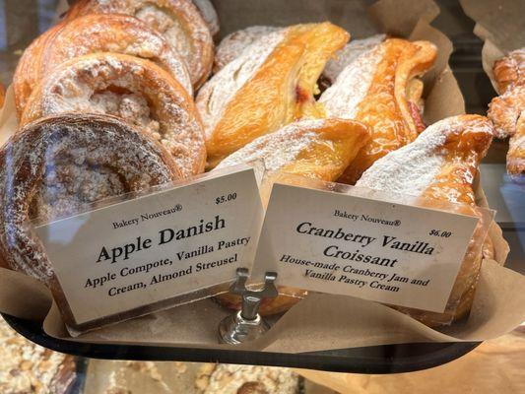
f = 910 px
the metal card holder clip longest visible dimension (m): 0.04
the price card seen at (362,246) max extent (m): 0.09
